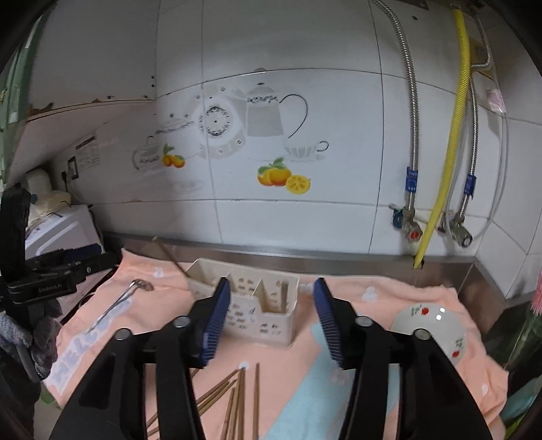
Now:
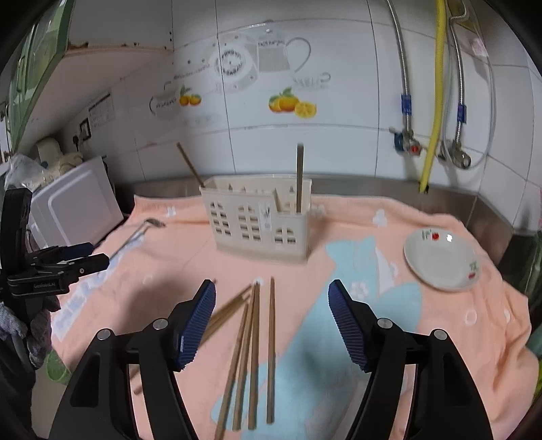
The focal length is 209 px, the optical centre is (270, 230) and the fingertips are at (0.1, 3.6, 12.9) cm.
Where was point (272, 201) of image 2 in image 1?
[256, 303]
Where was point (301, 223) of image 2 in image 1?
[286, 321]
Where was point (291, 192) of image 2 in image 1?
[277, 286]
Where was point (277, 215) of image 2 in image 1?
[262, 314]
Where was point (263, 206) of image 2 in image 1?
[248, 306]
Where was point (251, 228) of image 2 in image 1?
[237, 319]
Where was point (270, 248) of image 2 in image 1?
[256, 335]
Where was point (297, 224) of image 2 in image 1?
[282, 322]
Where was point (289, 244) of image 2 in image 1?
[274, 335]
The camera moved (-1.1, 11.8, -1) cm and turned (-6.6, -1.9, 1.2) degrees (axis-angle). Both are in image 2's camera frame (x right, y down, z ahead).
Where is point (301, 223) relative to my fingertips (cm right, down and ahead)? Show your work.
In image 1: (286, 321)
Lens distortion: too large to triangulate
Depth ≈ 33.0 cm
Right of the camera = (x − centre x) × depth / focal length = (301 − 270) × 33.0 / 209 = 4.9 cm
Down from the camera = (y − centre y) × depth / focal length = (223 − 230) × 33.0 / 209 = -1.1 cm
Offset = (right, down, depth) − fingertips = (4.9, -1.1, 33.0) − (0.1, 3.6, 12.9) = (4.8, -4.7, 20.1) cm
Between the fingers? no
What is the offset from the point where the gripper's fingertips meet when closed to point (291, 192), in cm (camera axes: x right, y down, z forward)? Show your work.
In image 1: (277, 286)
Lens distortion: small
With the camera's turn undone = (277, 286) rotated by (6.6, 1.9, -1.2) degrees = (285, 261)
Disparity in y = 261 − 192 = 69 px
Pixels from centre = 261 − 230 = 31 px
Depth = (focal length × move down − pixels from centre × move ahead) / disparity = (209 × 11.8 − 31 × (-1)) / 69 = (2466.2 − (-31)) / 69 = 2497.2 / 69 = 36.2 cm
Right of the camera = (x − centre x) × depth / focal length = (291 − 270) × 36.2 / 209 = 3.6 cm
Down from the camera = (y − centre y) × depth / focal length = (192 − 230) × 36.2 / 209 = -6.6 cm
Offset = (right, down, depth) − fingertips = (3.6, -6.6, 36.2) − (0.1, 3.6, 12.9) = (3.5, -10.2, 23.3) cm
Between the fingers? no
